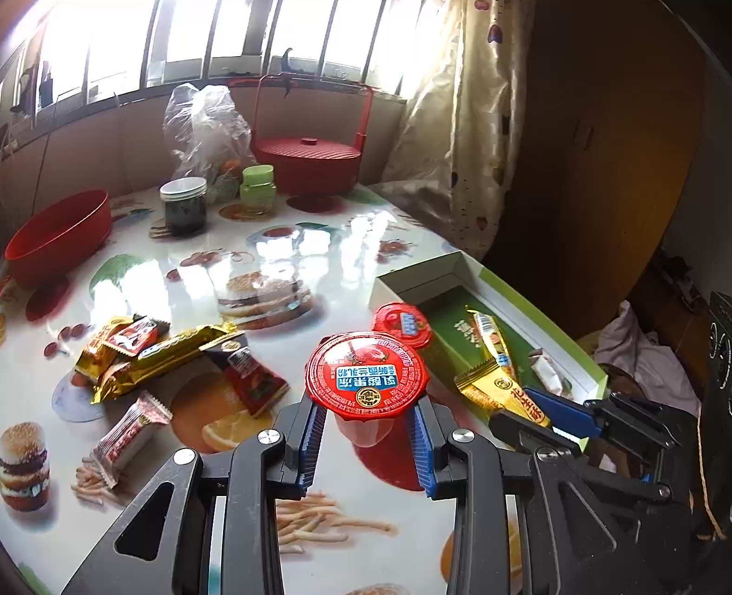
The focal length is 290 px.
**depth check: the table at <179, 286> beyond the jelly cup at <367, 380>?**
Yes.

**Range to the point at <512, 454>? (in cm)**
About 7.1 cm.

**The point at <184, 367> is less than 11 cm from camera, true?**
No.

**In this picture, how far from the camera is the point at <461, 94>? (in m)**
About 0.598 m.

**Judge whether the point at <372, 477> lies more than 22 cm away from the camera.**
No.

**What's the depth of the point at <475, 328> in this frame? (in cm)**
About 28.0 cm.

